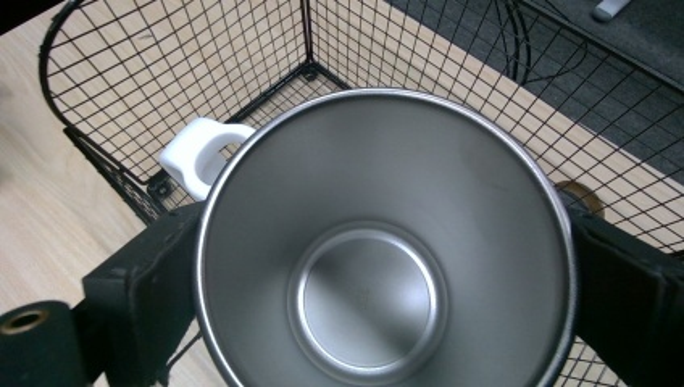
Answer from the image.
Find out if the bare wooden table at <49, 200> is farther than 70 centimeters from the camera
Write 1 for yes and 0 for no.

0

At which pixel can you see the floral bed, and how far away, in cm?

I don't see any floral bed in this image.

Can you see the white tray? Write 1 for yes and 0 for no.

0

